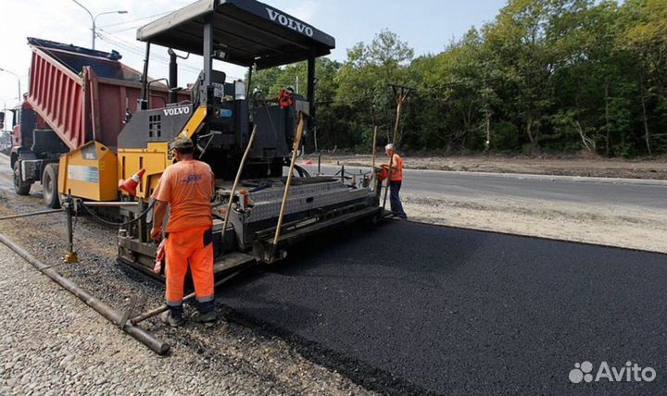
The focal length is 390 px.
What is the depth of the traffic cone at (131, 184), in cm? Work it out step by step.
Opposite edges: (142, 168), (131, 196)
Real size ≈ 25.8 cm
Apparent size = √((142 − 131)² + (196 − 168)²) = 30 px
Depth = focal length × real size / apparent size = 390 × 25.8 / 30 = 335.4 cm
